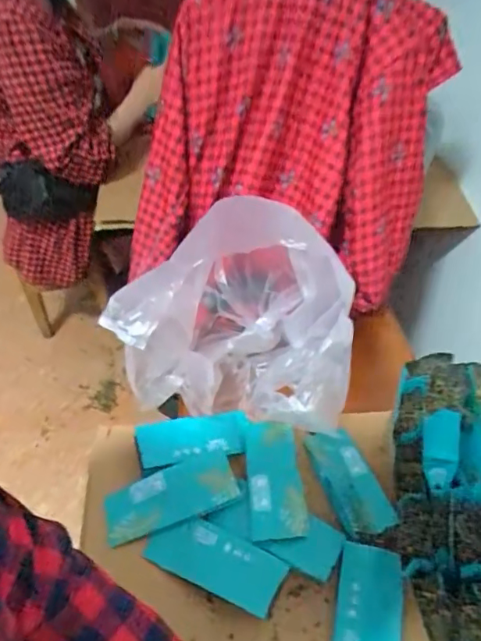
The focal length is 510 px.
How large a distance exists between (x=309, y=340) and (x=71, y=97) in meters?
0.71

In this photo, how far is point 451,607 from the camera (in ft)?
1.19

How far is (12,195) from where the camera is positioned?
1194 millimetres

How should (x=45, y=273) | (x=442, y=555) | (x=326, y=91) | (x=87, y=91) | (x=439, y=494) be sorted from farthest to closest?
(x=45, y=273) → (x=87, y=91) → (x=326, y=91) → (x=439, y=494) → (x=442, y=555)

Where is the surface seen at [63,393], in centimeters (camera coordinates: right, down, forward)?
(-49.3, 20.4, 141.0)

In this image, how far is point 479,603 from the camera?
1.179 ft

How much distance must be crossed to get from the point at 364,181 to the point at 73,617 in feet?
2.57

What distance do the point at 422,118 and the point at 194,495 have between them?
2.636 feet

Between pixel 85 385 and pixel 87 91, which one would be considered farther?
pixel 85 385

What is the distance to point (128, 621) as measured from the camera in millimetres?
344

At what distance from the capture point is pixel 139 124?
4.511 ft

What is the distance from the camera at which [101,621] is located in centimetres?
33.4

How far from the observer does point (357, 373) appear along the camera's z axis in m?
0.88

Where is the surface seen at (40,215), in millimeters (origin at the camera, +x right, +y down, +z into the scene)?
(-477, -251, 1209)

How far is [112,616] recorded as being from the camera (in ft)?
1.11

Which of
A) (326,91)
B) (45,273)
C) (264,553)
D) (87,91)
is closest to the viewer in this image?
(264,553)

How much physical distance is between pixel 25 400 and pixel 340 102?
110.3cm

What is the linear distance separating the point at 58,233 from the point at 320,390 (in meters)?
0.91

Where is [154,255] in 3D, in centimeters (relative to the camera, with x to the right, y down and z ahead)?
(-16.9, -12.9, 100.1)

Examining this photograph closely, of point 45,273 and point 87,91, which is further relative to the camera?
point 45,273

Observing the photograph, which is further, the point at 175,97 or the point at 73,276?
the point at 73,276

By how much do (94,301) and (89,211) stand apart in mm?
402

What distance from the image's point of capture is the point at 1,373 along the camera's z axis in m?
1.44
